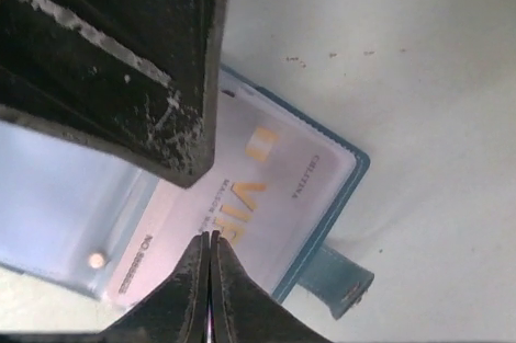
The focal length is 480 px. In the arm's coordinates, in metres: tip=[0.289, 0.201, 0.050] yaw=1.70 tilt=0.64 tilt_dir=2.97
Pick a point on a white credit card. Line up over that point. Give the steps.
White credit card: at (262, 197)
Going straight down, the gripper lands at: (195, 220)
Gap right in the picture ≈ 0.025 m
Gap up in the picture ≈ 0.008 m
Picture right, in the arm's axes = (cos(yaw), sin(yaw)) = (cos(1.70), sin(1.70)) = (-0.129, 0.992)
Picture up, in the arm's axes = (-sin(yaw), cos(yaw)) = (-0.992, -0.129)
Move = gap right × picture right + gap up × picture up = 0.025 × (-0.129, 0.992) + 0.008 × (-0.992, -0.129) = (-0.011, 0.024) m
New position = tip + move = (0.289, 0.201) + (-0.011, 0.024) = (0.278, 0.225) m
Length of the move = √((-0.011)² + 0.024²) = 0.026 m
Lined up to begin with (within 0.02 m)? 0.026 ≥ 0.02, so no
